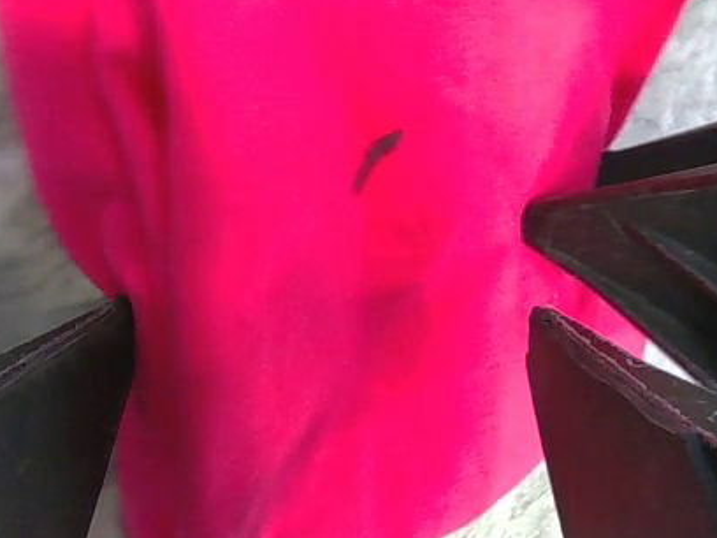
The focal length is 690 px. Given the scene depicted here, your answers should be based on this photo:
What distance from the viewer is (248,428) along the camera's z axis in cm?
15.6

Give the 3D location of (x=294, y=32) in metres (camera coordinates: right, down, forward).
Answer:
(-0.014, -0.050, 0.144)

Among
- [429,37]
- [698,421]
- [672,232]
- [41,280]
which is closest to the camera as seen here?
[698,421]

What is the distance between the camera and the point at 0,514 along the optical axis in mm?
96

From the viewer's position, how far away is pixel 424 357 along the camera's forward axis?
201 millimetres

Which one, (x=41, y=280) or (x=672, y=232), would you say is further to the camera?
(x=672, y=232)

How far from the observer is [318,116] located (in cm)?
15.4

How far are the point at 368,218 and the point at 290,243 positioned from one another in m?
0.028

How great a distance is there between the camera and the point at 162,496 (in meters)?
0.156

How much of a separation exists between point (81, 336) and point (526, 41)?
143 mm

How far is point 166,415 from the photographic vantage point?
0.489 ft

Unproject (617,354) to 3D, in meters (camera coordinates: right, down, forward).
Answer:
(0.043, 0.014, 0.114)

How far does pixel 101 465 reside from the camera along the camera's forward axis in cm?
13.2

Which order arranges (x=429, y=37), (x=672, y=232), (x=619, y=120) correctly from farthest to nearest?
(x=619, y=120) → (x=672, y=232) → (x=429, y=37)

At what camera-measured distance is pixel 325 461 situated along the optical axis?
0.180 m

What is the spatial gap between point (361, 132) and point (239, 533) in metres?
0.099

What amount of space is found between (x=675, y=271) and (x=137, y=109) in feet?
0.498

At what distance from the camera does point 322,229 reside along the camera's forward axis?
0.162 meters

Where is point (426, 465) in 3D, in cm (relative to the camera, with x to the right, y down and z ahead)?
(2.0, 5.8, 20.6)

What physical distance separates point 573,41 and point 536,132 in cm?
3.1

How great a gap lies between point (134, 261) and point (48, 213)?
0.019 meters

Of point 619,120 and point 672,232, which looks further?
point 619,120

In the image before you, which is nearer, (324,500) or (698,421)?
(698,421)
